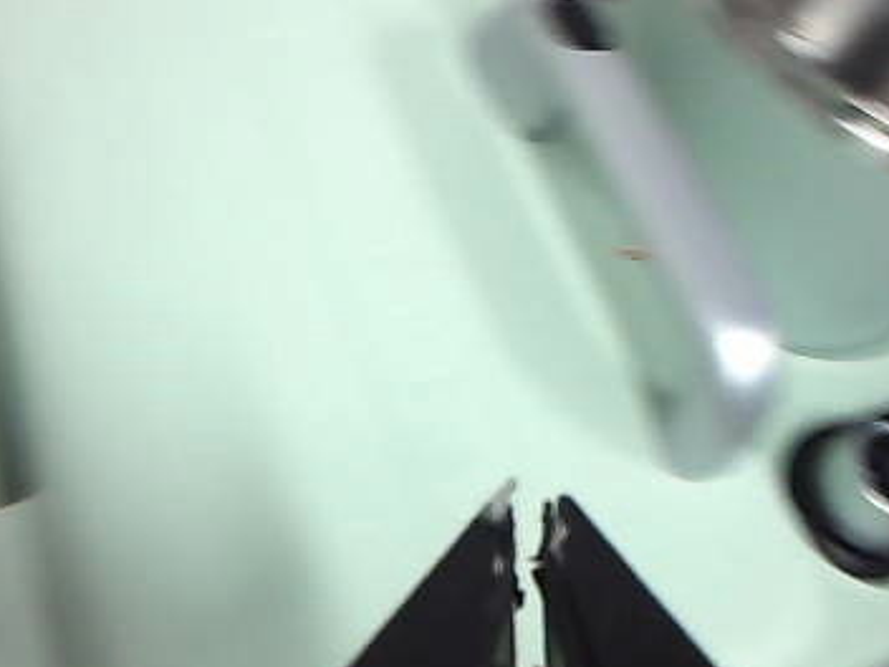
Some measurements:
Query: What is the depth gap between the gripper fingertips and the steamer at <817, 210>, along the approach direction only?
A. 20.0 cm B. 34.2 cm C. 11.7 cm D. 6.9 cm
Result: A
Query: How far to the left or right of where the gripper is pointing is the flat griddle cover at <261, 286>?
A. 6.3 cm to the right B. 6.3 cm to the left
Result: B
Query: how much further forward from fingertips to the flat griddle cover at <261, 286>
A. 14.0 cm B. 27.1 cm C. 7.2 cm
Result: A
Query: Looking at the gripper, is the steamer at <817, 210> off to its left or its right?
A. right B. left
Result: A
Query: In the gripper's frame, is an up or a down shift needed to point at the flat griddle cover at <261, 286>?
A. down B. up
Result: A
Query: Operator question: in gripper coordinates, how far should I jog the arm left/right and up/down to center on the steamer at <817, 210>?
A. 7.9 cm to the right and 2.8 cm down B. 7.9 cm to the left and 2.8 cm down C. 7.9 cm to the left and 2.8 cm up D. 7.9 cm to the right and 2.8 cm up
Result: A
